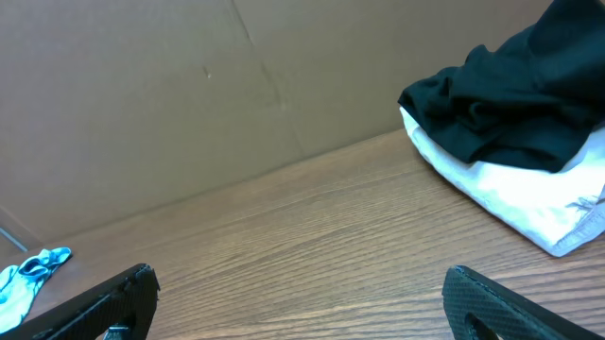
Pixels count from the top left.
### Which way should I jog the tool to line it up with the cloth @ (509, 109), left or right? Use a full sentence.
The cloth @ (509, 109) is positioned to the gripper's right.

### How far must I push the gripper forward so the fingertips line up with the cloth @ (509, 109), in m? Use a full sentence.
The approach-axis offset between the TCP and the cloth @ (509, 109) is 0.207 m.

